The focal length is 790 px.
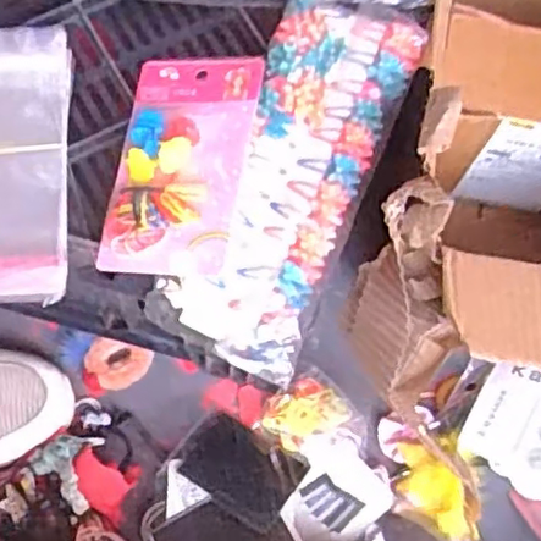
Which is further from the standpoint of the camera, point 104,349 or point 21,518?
point 104,349

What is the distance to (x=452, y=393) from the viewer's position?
613 mm

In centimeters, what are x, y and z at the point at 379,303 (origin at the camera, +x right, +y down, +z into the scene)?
(6.4, 2.0, 46.9)

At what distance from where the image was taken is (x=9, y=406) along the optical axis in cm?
56.8

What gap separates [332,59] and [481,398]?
0.926 ft

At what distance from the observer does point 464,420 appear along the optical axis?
1.975ft

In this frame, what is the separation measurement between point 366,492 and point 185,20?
0.359 metres

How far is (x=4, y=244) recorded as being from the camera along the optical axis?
447 mm

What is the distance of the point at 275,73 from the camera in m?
0.473

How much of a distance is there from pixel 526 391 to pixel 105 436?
0.320 meters

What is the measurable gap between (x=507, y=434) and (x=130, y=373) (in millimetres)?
290

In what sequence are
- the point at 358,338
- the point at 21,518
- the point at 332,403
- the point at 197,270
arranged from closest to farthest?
the point at 197,270
the point at 358,338
the point at 21,518
the point at 332,403

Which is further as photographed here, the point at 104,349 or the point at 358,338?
the point at 104,349

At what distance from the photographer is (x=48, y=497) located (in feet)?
1.878

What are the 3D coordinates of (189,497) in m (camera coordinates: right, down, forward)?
(-0.059, 0.167, 0.569)

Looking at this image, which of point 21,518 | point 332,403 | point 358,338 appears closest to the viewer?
point 358,338

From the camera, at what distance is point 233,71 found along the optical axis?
18.70 inches

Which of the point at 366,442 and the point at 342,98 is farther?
the point at 366,442

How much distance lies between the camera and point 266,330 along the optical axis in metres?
0.439

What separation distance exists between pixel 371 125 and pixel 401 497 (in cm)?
28.8

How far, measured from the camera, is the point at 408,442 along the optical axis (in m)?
0.603

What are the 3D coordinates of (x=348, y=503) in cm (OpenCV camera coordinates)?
(5.9, 17.7, 59.0)

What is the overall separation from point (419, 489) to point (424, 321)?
19.0 centimetres
